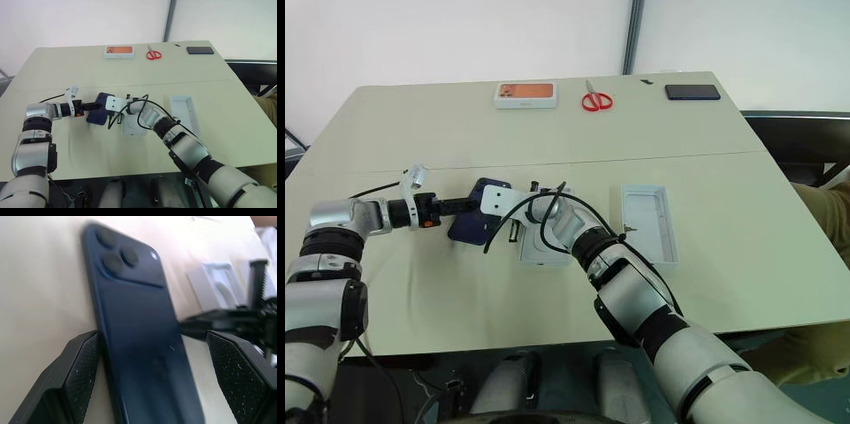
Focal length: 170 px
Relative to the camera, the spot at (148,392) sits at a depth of four inches.
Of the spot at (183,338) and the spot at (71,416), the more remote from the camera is the spot at (183,338).
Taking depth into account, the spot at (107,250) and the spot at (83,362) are three inches apart.
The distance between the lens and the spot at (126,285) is five inches.
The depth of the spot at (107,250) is four inches.
